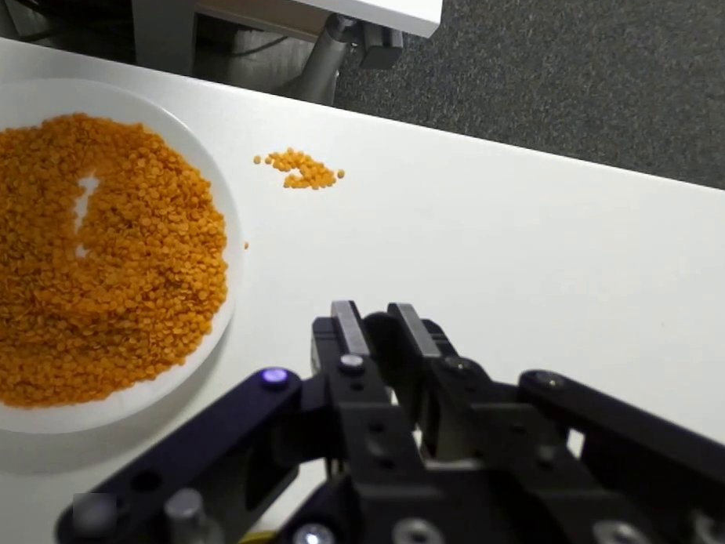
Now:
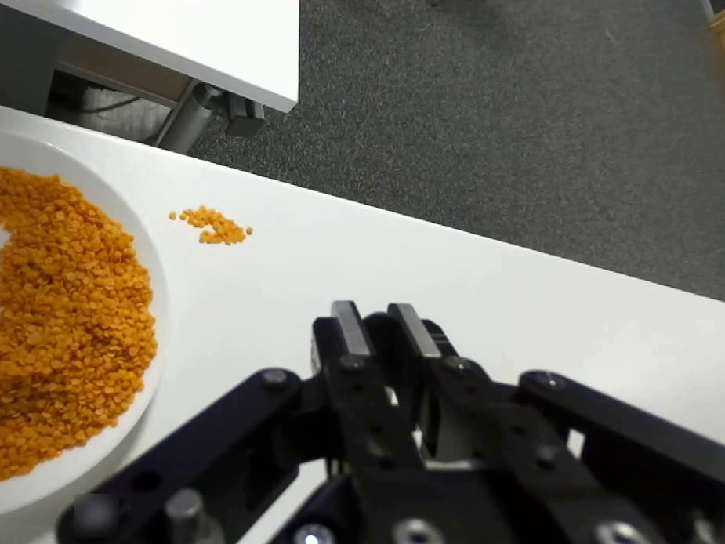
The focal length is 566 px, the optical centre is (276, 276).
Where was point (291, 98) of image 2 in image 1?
[435, 21]
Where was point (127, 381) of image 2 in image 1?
[195, 323]
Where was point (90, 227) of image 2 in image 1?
[169, 174]
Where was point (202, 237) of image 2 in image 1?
[287, 182]
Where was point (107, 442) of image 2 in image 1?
[173, 380]
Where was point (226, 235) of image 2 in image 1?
[314, 179]
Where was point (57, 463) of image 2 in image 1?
[128, 393]
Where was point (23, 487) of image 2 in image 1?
[98, 411]
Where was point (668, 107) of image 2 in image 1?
out of view
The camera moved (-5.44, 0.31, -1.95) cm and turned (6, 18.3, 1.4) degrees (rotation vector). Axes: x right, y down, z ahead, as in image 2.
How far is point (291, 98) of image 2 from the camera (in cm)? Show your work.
Match in image 1: (435, 21)
Lens distortion: small
Without the rotation = (435, 21) rotated by (-6, -18.3, -1.4) degrees = (243, 96)
Disparity in x = 243 − 291 = -48 px
Pixels from centre = 243 − 276 = -33 px
Depth = (focal length × move right − pixels from centre × move ahead) ÷ disparity = (566 × (-5.44) − (-33) × (-1.95)) ÷ (-48) = (-3079.04 − 64.35) ÷ (-48) = -3143.39 ÷ (-48) = 65.5 cm
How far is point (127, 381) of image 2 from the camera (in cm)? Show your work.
Match in image 1: (195, 323)
Lens distortion: small
Without the rotation = (195, 323) rotated by (-6, -18.3, -1.4) degrees = (-6, 397)
Disparity in x = -6 − 127 = -133 px
Pixels from centre = -6 − 276 = -282 px
Depth = (focal length × move right − pixels from centre × move ahead) ÷ disparity = (566 × (-5.44) − (-282) × (-1.95)) ÷ (-133) = (-3079.04 − 549.9) ÷ (-133) = -3628.94 ÷ (-133) = 27.3 cm
